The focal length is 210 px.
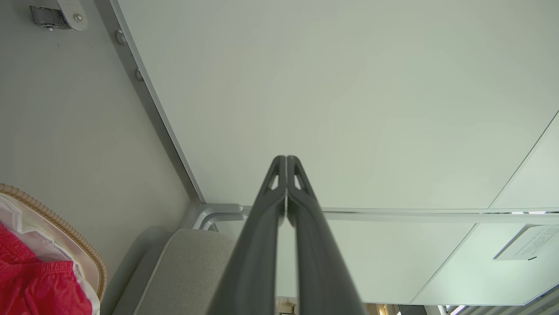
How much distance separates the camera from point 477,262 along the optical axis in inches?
38.70

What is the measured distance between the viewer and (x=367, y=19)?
0.44 m

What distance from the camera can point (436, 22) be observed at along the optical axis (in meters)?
0.42

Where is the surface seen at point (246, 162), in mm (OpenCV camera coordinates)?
(-120, 45, 752)

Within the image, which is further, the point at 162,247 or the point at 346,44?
the point at 162,247

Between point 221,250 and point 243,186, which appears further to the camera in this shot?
point 243,186

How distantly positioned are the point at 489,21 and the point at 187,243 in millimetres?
903

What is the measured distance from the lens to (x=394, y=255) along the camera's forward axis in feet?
3.28

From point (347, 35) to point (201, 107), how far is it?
1.430 ft

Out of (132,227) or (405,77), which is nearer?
(405,77)

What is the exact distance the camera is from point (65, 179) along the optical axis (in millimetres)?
435

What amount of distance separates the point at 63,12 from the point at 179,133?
0.39 meters

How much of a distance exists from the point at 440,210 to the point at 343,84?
66.1 cm

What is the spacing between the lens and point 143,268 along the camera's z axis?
56.4cm

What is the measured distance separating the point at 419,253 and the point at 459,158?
0.58 m

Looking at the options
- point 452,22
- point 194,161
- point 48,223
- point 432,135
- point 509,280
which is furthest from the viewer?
point 509,280

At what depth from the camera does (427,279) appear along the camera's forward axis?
1132mm

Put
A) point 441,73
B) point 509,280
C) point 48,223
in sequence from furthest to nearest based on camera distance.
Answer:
point 509,280, point 441,73, point 48,223

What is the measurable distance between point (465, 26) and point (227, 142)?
2.186ft

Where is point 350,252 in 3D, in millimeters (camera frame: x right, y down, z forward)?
(342, 498, 1014)

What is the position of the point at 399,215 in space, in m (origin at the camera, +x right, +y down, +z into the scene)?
(0.468, 0.260, 0.820)

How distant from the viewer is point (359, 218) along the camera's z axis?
854mm

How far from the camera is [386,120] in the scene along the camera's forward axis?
1.913 ft
